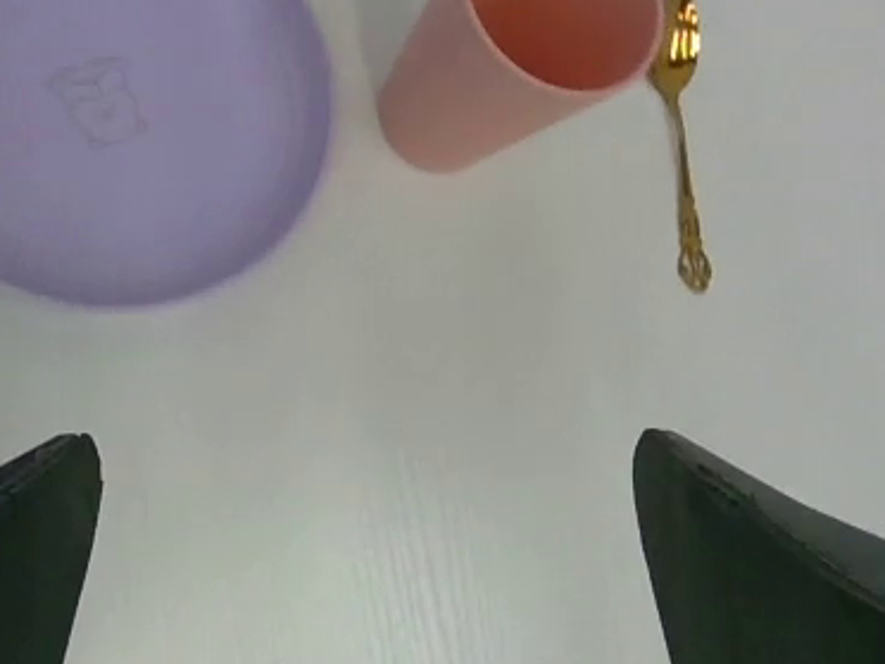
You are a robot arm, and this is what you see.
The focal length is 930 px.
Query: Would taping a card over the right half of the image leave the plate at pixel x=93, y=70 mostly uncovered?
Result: Yes
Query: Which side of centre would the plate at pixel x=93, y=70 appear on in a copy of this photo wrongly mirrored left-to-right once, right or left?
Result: Right
